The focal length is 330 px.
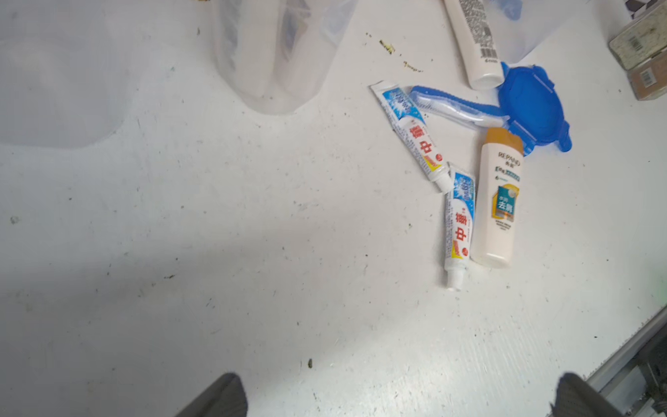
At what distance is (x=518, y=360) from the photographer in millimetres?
256

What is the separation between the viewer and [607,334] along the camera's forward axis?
0.290 metres

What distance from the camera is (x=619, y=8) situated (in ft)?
1.584

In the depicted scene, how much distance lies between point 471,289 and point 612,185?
0.251 metres

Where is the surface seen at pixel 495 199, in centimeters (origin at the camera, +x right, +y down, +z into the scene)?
(13.9, -0.7, 26.5)

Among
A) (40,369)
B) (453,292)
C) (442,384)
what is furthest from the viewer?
(453,292)

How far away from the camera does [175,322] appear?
202 millimetres

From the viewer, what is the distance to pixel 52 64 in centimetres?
22.0

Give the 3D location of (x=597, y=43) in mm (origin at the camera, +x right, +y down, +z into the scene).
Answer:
(386, -228, 427)

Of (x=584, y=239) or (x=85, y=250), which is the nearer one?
(x=85, y=250)

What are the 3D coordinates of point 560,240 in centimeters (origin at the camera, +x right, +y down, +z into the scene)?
(22.8, 3.0, 30.4)

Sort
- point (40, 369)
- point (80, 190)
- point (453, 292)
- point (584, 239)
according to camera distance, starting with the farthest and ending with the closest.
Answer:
point (584, 239)
point (453, 292)
point (80, 190)
point (40, 369)

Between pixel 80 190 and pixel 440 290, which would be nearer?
pixel 80 190

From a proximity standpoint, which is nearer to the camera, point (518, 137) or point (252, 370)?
point (252, 370)

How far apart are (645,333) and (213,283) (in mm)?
411

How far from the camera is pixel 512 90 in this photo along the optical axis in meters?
0.329

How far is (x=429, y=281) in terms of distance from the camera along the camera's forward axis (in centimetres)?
25.2

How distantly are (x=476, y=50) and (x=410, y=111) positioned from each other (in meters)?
0.105

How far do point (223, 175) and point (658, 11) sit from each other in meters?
0.549

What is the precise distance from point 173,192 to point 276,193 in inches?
2.39

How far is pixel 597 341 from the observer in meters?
0.284

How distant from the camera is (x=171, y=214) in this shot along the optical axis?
0.216 metres

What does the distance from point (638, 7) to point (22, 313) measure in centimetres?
82.4
